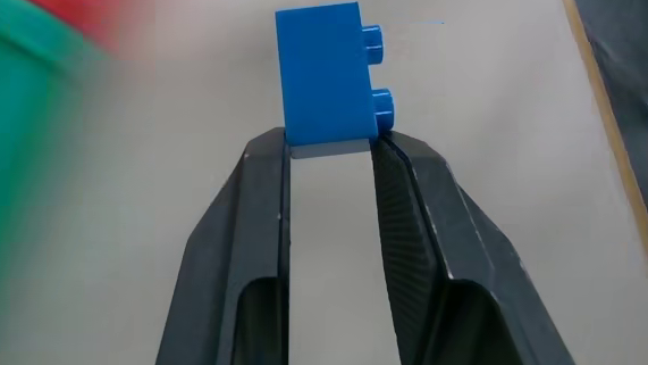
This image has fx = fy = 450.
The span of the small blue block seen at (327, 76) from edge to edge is 19 mm.
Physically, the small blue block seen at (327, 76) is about 32 mm in length.
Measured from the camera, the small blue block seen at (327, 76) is 94 mm away.
